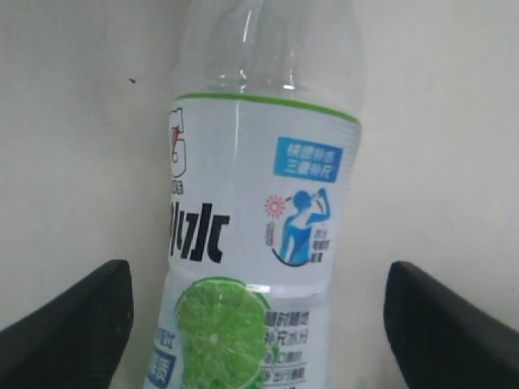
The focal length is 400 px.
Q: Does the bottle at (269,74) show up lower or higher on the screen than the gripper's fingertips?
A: Higher.
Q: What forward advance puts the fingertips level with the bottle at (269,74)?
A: 1.1 inches.
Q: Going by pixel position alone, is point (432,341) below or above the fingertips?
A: Below.
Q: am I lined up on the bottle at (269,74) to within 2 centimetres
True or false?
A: False.
